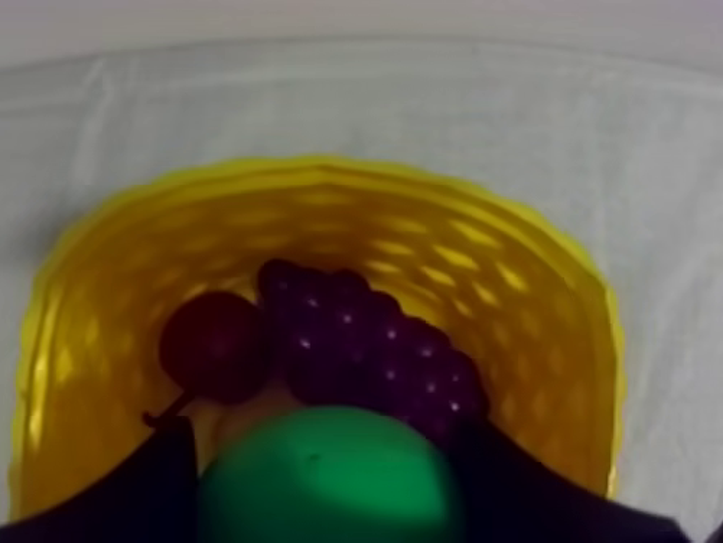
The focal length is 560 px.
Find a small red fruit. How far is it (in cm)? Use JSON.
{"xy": [211, 345], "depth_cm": 24.0}
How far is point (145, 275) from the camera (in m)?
0.222
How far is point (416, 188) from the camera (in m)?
0.200
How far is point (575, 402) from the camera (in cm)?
17.7
